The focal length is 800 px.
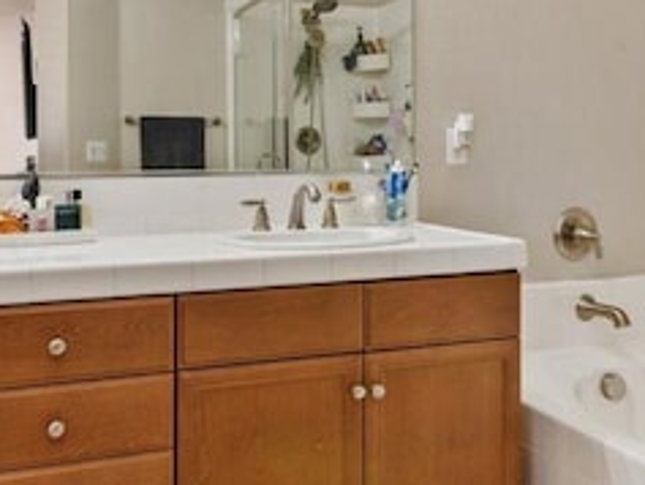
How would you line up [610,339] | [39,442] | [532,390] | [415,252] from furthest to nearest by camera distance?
[610,339] > [532,390] > [415,252] > [39,442]

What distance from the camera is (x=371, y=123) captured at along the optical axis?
234 centimetres

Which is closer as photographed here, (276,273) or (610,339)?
(276,273)

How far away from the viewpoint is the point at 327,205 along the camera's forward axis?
88.5 inches

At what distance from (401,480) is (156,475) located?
1.80ft

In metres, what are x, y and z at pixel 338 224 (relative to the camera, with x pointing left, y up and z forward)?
(-0.04, 0.06, 2.30)

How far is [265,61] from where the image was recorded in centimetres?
221

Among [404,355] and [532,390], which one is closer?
[404,355]

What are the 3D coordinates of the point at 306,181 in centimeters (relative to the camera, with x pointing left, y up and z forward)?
(5, 18, 229)

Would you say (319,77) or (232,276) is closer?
(232,276)

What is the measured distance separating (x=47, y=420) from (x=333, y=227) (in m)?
0.96

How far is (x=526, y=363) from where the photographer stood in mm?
2419

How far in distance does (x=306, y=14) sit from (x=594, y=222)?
1163 millimetres

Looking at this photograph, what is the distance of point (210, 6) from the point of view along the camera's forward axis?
214 cm

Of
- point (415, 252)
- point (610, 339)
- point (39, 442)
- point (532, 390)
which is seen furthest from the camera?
point (610, 339)

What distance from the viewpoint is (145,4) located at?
2.08m

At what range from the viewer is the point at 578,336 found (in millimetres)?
2599

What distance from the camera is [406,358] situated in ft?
6.00

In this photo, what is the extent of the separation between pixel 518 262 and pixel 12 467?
3.79 ft

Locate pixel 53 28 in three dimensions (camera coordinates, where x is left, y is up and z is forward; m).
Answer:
(0.68, 0.54, 1.97)

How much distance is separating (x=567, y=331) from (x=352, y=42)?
113 centimetres

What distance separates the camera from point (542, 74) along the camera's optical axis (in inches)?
99.3

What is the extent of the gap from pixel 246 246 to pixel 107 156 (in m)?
0.47
